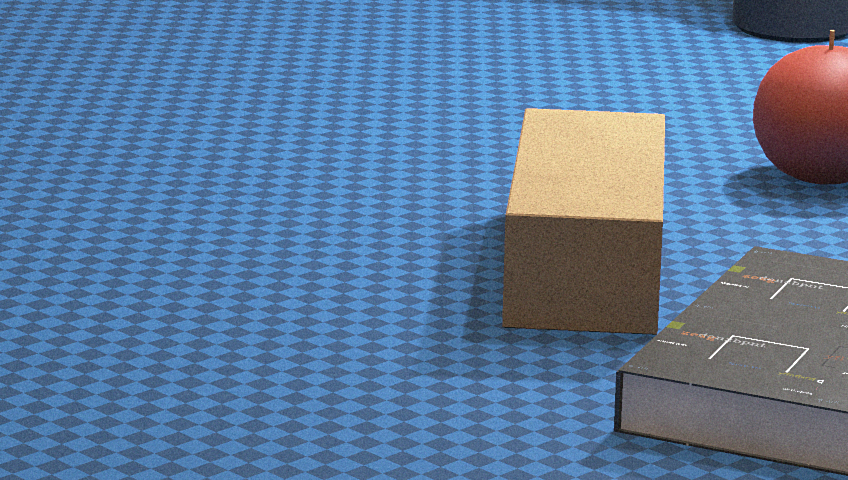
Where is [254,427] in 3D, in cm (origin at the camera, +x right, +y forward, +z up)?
(-7.1, 119.9, -7.8)

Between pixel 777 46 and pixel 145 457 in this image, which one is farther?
pixel 777 46

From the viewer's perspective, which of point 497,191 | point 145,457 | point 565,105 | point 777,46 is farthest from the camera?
point 777,46

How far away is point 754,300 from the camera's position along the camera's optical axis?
1.27m

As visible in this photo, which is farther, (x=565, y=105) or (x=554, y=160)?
(x=565, y=105)

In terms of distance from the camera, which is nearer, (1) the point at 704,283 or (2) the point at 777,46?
(1) the point at 704,283

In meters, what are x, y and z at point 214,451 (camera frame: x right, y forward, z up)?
(-0.086, 1.174, -0.087)

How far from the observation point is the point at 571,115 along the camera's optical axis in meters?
1.45

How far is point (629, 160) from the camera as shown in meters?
1.38

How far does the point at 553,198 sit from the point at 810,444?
208mm

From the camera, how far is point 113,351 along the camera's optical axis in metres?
1.28

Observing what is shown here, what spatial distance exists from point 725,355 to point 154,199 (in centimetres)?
38.9

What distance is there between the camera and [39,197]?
1.48 m

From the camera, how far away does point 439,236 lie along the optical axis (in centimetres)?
143.7

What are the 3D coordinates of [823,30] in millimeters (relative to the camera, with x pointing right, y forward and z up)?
(251, 1803, 132)

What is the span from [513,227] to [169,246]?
0.20 meters

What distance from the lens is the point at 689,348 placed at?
121.7cm

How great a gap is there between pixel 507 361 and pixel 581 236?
0.07m

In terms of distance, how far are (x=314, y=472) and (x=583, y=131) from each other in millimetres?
328

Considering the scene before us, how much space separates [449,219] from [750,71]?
0.35 m

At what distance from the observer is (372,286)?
136.6cm

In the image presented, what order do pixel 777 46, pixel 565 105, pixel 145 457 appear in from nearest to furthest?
1. pixel 145 457
2. pixel 565 105
3. pixel 777 46

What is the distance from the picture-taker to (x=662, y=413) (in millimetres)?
1192
